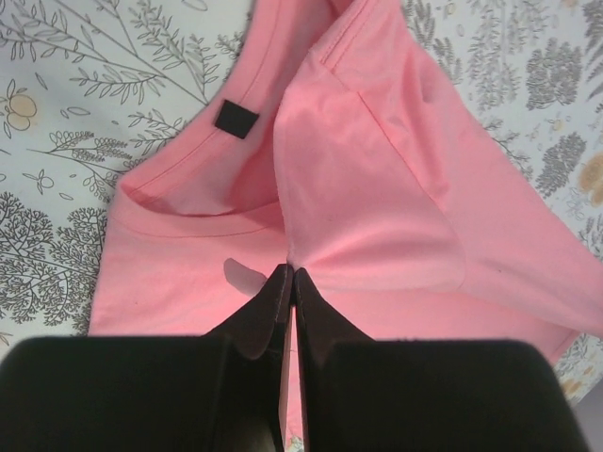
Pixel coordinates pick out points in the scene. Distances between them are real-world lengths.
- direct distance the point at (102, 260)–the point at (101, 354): 19 centimeters
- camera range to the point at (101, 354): 3 centimeters
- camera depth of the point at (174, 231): 22 centimeters
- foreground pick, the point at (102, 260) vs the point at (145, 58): The point at (145, 58)
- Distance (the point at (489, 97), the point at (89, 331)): 32 centimeters
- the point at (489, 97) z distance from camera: 27 centimeters
